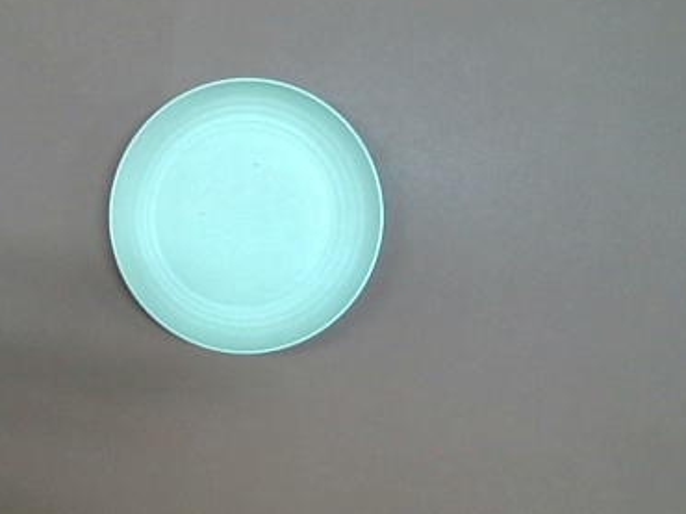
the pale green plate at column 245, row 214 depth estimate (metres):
0.61
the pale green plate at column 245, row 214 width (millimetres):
224
